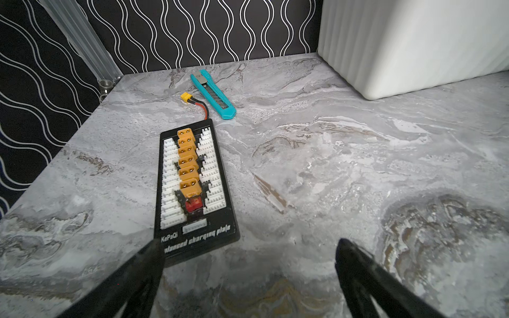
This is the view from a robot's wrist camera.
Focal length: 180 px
### How far away from the fingertips is the black charging plate at pixel (183,246) (cm)?
7.2

